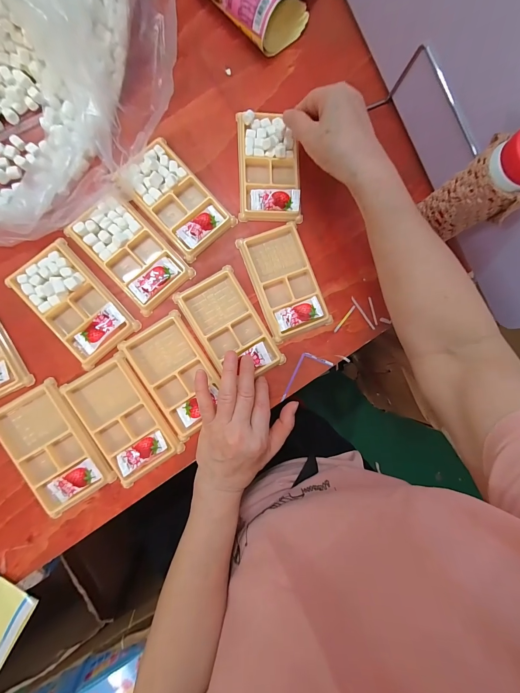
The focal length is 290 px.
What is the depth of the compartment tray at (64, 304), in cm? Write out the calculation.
Endpoints: (32, 258), (114, 348)
Actual size ≈ 13.8 cm
Size in pixels = √((114 - 32)² + (348 - 258)²) = 122 px
Depth = focal length × actual size / size in pixels = 290 × 13.8 / 122 = 32.8 cm
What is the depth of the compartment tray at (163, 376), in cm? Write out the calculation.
Endpoints: (134, 335), (197, 431)
Actual size ≈ 13.7 cm
Size in pixels = √((197 - 134)² + (431 - 335)²) = 115 px
Depth = focal length × actual size / size in pixels = 290 × 13.7 / 115 = 34.5 cm
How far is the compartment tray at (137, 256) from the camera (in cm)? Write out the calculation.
Endpoints: (89, 210), (171, 294)
Actual size ≈ 13.9 cm
Size in pixels = √((171 - 89)² + (294 - 210)²) = 117 px
Depth = focal length × actual size / size in pixels = 290 × 13.9 / 117 = 34.5 cm
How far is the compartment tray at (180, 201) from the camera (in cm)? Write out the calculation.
Endpoints: (143, 155), (216, 239)
Actual size ≈ 13.6 cm
Size in pixels = √((216 - 143)² + (239 - 155)²) = 111 px
Depth = focal length × actual size / size in pixels = 290 × 13.6 / 111 = 35.5 cm
